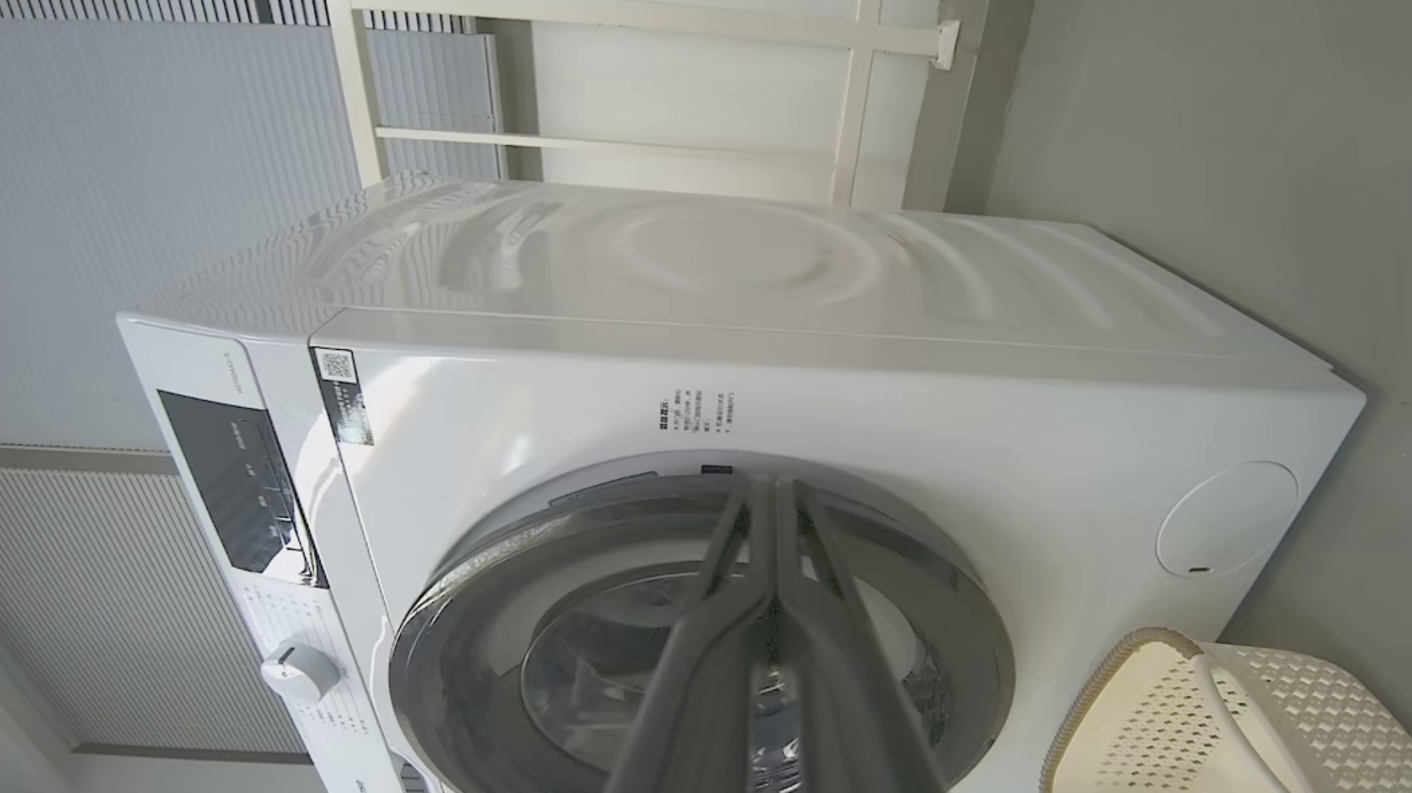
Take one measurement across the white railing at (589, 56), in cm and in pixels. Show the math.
Actual size: about 84.5 cm
Edges: (336, 56), (952, 56)
Size in pixels = 952 - 336 = 616 px
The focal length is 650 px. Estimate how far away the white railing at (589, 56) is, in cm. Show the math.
Depth = focal length * actual size / size in pixels = 650 * 84.5 / 616 = 89.2 cm
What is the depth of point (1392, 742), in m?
0.350
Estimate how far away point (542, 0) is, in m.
0.879
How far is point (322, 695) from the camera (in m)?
0.487
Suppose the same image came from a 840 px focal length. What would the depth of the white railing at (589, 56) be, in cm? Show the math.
Depth = focal length * actual size / size in pixels = 840 * 84.5 / 616 = 115.2 cm
